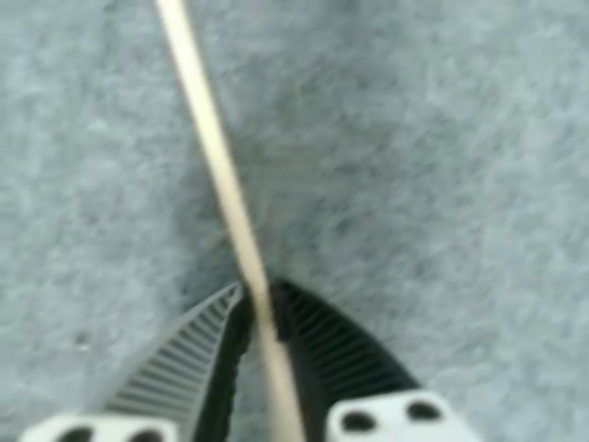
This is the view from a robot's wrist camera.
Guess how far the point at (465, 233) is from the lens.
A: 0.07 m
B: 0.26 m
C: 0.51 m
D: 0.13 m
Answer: D
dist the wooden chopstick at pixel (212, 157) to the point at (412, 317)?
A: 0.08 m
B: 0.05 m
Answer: A
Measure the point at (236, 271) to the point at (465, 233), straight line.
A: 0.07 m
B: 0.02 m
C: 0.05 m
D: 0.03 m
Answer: A
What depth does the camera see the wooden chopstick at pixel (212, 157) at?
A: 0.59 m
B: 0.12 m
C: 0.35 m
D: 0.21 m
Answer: B
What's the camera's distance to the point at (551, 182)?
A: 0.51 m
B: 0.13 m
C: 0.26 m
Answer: B
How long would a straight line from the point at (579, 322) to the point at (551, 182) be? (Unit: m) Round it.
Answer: 0.05 m
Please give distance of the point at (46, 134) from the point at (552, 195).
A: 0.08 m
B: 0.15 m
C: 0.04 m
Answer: B
